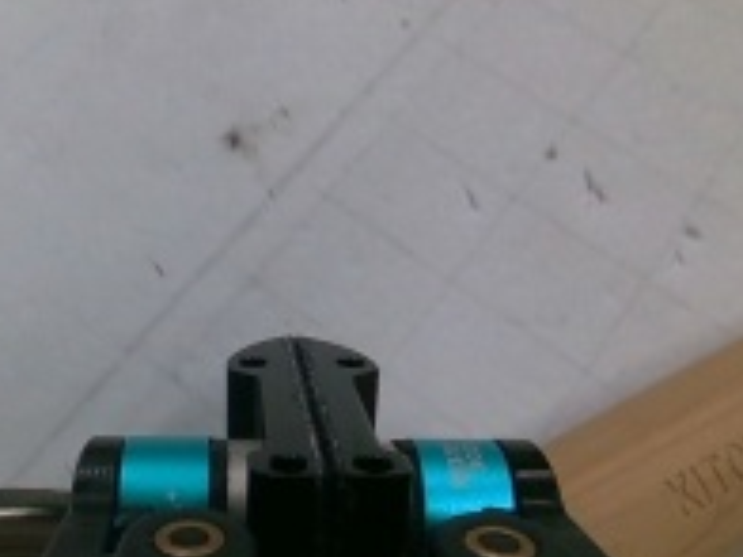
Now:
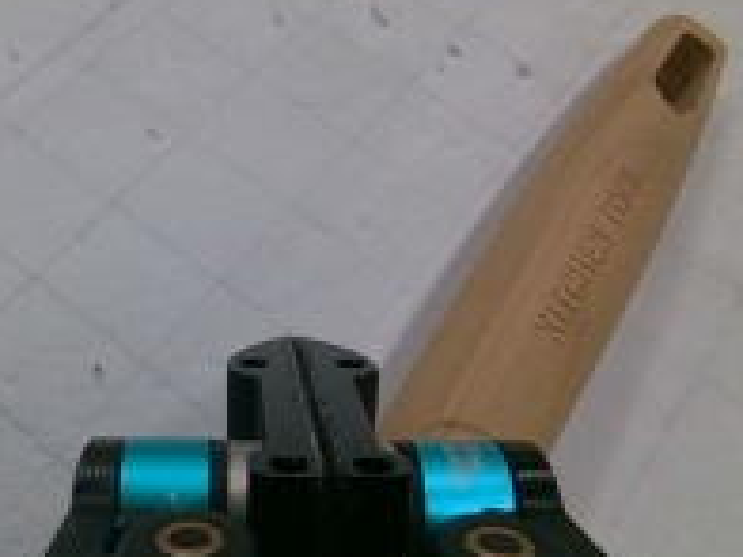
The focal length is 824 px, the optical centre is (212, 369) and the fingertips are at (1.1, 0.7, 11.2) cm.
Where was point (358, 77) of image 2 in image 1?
[580, 278]
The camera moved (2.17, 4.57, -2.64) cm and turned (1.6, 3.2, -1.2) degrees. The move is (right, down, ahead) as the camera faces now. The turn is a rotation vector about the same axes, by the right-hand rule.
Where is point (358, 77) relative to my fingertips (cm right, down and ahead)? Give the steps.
In image 1: (580, 278)
Lens distortion: small
Corrected for the turn = (580, 278) rotated by (-1.6, -3.2, 1.2) degrees = (527, 310)
Disparity in y = 310 − 77 = 233 px
Pixels from centre = 310 − 369 = -59 px
Depth = (focal length × move down − pixels from centre × move ahead) ÷ disparity = (824 × 4.57 − (-59) × (-2.64)) ÷ 233 = (3765.68 − 155.76) ÷ 233 = 3609.92 ÷ 233 = 15.5 cm
Right of the camera = (x − centre x) × depth ÷ focal length = (358 − 212) × 15.5 ÷ 824 = 2.7 cm
Down from the camera = (y − centre y) × depth ÷ focal length = (77 − 369) × 15.5 ÷ 824 = -5.5 cm
Offset = (right, down, depth) − fingertips = (2.7, -5.5, 15.5) − (1.1, 0.7, 11.2) = (1.6, -6.2, 4.3) cm
If I closed now, would that point be between the fingertips? no
